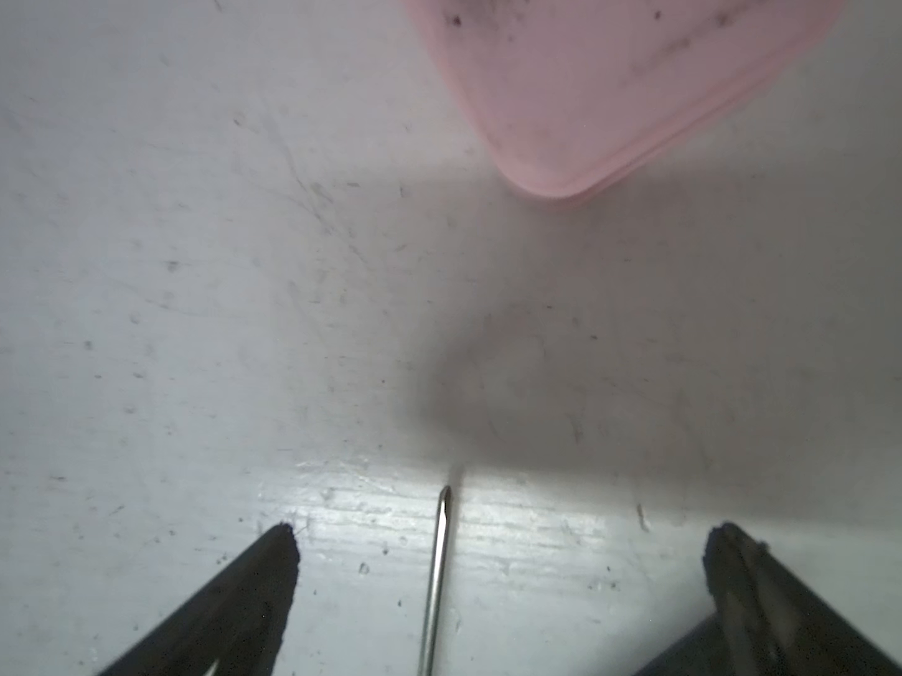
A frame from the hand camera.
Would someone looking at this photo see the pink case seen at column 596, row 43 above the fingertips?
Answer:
yes
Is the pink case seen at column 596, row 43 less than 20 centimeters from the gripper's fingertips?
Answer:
yes
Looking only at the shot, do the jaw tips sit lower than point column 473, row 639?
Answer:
no
